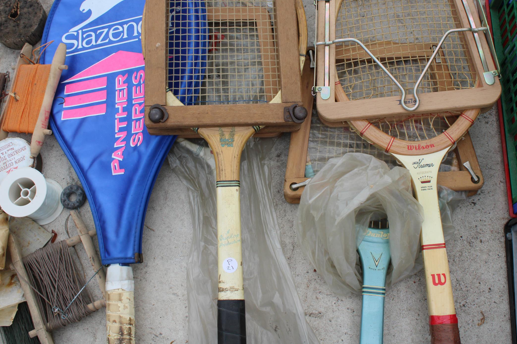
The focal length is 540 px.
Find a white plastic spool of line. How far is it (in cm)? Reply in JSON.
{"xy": [31, 195], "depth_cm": 82.4}
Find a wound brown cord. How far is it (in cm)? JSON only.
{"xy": [57, 284], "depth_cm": 80.8}
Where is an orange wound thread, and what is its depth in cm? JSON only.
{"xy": [26, 98], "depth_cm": 88.5}
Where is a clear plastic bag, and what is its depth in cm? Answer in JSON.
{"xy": [352, 214], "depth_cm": 75.9}
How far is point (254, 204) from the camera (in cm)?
85.2
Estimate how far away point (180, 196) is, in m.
0.876
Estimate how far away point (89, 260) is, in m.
0.834
